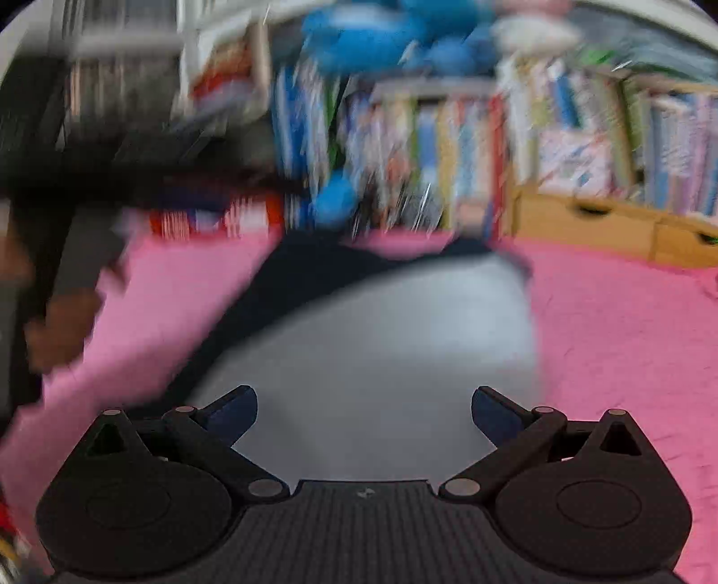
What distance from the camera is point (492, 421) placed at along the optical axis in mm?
111

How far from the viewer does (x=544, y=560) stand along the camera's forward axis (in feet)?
0.112

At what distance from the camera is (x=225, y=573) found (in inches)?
1.31

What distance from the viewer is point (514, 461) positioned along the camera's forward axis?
0.064 m

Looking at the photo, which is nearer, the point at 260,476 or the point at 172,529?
the point at 172,529

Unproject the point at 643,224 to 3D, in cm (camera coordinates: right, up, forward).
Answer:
(42.2, 12.8, 37.1)

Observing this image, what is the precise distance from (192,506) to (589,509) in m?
0.070

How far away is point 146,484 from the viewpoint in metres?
0.048

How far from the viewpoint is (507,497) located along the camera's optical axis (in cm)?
5.0

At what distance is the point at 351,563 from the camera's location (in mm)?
38

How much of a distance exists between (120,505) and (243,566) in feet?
0.089

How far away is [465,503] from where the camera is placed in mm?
53

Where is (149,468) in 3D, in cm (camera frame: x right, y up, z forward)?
(-4.5, -3.3, 5.3)

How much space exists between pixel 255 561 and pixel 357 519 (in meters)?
0.019

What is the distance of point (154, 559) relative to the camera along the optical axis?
32 mm

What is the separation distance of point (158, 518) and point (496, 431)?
10.5 centimetres

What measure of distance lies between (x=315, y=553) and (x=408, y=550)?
14 millimetres

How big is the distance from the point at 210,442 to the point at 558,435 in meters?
0.089

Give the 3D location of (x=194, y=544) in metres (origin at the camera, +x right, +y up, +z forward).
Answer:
(-0.026, -0.036, 0.037)

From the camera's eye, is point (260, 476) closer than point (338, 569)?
No
